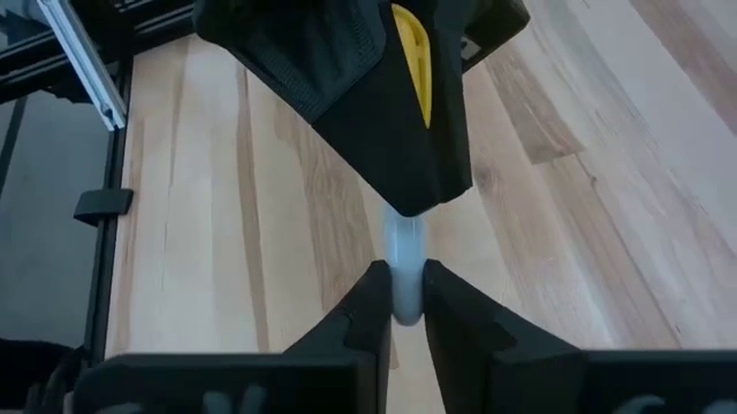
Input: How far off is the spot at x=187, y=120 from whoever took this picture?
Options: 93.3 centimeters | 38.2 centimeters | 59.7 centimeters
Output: 38.2 centimeters
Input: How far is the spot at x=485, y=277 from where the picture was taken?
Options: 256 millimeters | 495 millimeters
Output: 256 millimeters
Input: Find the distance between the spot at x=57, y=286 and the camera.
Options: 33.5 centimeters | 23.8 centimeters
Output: 33.5 centimeters
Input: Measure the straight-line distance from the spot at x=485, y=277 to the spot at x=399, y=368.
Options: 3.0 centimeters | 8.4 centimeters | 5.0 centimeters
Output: 8.4 centimeters
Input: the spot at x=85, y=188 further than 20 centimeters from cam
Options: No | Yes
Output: Yes
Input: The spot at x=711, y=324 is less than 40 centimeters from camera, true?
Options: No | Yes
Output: Yes
